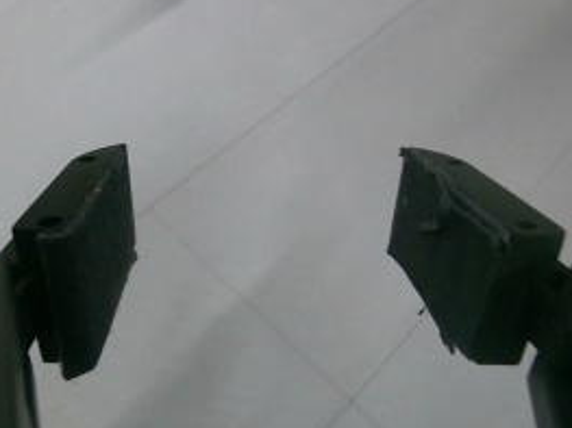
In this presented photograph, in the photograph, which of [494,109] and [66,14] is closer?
[494,109]

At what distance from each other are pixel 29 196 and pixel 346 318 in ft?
0.40

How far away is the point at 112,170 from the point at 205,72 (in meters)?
0.12

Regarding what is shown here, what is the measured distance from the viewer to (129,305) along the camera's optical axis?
0.14 meters

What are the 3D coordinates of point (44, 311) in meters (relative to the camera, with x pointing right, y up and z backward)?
(-0.040, -0.016, -0.073)

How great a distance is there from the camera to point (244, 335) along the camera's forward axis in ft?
0.46

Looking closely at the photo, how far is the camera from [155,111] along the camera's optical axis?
0.620 feet

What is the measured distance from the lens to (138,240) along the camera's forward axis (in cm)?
15.7

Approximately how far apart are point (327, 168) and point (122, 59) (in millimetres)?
106

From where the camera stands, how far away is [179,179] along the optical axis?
17.1cm

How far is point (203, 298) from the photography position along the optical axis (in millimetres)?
146

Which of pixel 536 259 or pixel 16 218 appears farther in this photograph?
pixel 16 218

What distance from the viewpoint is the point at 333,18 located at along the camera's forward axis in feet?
0.74

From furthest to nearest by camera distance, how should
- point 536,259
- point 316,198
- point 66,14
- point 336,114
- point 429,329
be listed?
point 66,14 → point 336,114 → point 316,198 → point 429,329 → point 536,259

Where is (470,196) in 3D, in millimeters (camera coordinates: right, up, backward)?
(32, 3, -88)

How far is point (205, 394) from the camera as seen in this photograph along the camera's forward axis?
0.428 ft

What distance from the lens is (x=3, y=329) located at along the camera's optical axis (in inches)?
2.24

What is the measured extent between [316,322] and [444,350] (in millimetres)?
37

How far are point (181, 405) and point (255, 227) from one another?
2.45 inches

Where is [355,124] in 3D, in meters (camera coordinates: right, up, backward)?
(0.026, 0.035, -0.189)

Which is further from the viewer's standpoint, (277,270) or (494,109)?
(494,109)

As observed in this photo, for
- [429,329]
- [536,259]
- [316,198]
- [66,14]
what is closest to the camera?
[536,259]

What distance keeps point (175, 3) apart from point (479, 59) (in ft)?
0.47
